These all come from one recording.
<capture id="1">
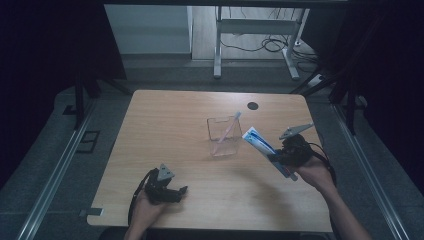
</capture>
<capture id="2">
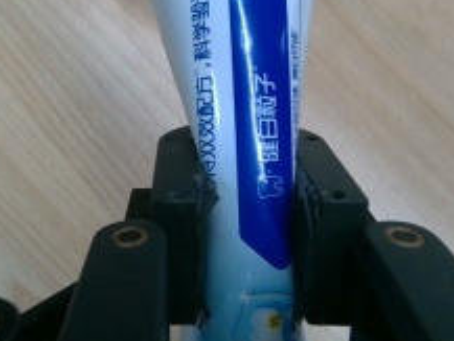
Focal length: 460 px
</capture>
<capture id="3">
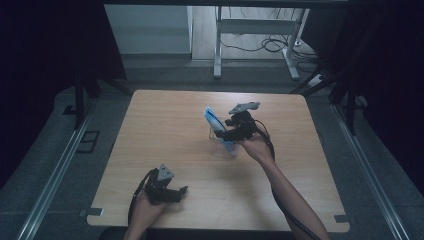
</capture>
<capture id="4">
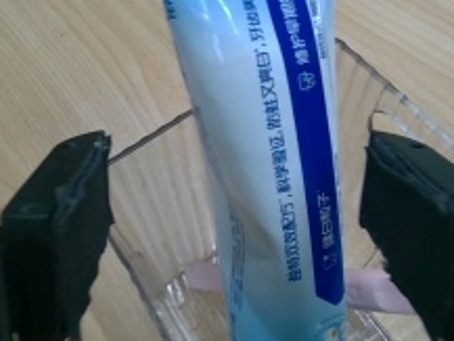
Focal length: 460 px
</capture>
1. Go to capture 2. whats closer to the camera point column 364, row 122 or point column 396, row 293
point column 396, row 293
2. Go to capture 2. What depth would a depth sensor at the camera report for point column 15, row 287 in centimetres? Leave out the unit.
20.9
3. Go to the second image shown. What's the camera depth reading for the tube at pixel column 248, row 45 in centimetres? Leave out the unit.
8.0
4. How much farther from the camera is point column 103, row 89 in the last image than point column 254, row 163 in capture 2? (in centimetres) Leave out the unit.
19.9
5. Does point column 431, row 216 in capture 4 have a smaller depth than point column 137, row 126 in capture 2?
yes
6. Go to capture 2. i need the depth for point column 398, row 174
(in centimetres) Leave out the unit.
22.5
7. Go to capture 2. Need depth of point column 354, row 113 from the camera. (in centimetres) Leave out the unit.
23.3
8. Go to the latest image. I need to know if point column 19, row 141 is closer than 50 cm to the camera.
yes
